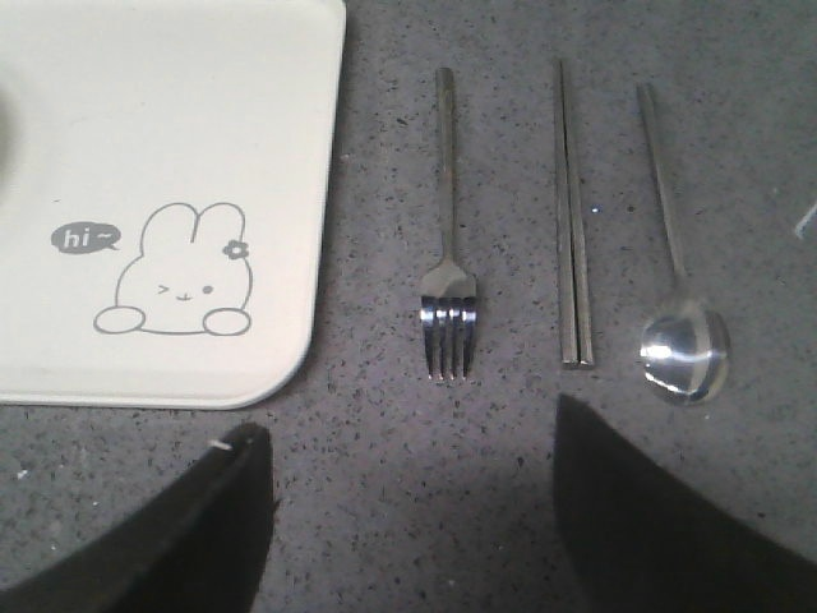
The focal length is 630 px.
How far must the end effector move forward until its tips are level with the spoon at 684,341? 15.1cm
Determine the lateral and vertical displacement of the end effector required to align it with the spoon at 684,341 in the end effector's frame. Right 11.7cm; down 4.5cm
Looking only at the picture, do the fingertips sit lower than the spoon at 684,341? Yes
